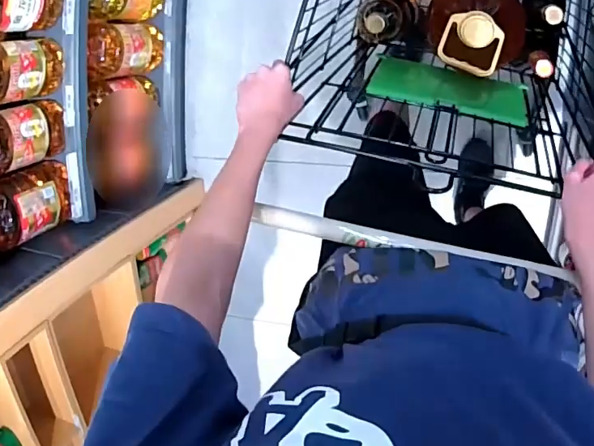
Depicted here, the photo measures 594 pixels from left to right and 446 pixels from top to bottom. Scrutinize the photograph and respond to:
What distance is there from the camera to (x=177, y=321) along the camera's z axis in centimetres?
32.5

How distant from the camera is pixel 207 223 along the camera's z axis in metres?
0.458

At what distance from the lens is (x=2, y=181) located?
1.100 metres

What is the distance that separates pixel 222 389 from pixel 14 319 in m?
0.818

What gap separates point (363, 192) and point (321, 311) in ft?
1.089

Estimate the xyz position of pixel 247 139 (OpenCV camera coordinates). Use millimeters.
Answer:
(-58, -96, 573)

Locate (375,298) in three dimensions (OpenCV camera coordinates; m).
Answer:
(0.080, 0.079, 0.510)

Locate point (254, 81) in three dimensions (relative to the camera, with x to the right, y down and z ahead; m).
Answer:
(-0.058, -0.177, 0.619)

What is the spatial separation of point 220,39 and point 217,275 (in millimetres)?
1235

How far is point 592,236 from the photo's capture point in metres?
0.510

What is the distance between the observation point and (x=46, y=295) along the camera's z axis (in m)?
1.002

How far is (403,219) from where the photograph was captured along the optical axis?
80.4cm

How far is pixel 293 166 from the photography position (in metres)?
1.775

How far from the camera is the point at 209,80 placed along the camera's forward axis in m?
1.554

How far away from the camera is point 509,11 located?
27.80 inches
